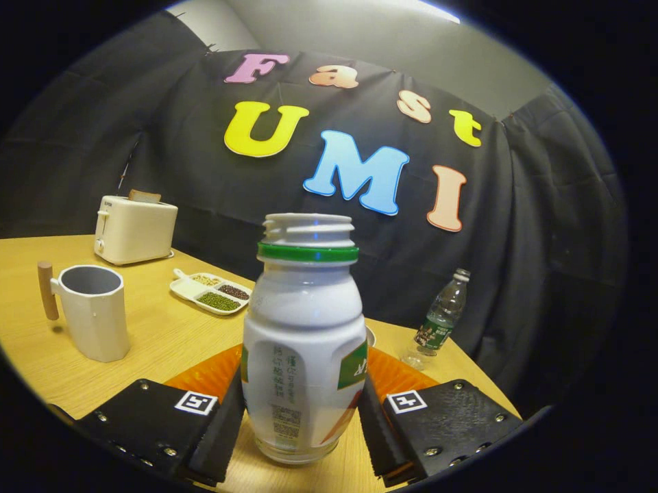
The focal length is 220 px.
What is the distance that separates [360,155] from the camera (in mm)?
696

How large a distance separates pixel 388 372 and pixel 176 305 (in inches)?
14.22

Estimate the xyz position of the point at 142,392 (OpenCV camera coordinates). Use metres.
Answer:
(-0.070, 0.065, 0.044)

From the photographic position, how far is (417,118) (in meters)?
0.706

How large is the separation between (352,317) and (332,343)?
1.4 cm

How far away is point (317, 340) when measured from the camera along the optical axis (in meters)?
0.073

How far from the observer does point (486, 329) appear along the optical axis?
72.3 centimetres

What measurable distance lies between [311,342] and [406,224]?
0.703 meters

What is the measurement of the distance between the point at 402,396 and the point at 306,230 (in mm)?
85

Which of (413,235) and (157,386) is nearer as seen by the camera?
(157,386)

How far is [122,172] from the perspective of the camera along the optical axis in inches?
24.01

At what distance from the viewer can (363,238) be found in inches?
27.90

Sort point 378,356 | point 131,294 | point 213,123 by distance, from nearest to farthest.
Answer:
point 378,356
point 131,294
point 213,123

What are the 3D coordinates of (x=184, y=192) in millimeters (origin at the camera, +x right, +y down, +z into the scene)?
(-511, -234, 668)

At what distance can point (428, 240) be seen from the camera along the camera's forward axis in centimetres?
71.8

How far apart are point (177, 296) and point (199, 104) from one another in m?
0.903

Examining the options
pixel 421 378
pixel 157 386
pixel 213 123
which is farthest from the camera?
pixel 213 123

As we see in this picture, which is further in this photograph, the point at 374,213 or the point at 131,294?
the point at 374,213

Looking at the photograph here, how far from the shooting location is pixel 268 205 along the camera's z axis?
69.0 cm

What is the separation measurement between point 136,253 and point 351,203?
0.622 metres

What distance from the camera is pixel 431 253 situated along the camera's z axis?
0.720 meters

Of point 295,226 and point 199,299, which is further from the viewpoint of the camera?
point 199,299

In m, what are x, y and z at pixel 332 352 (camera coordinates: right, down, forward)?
(0.002, 0.045, 0.074)
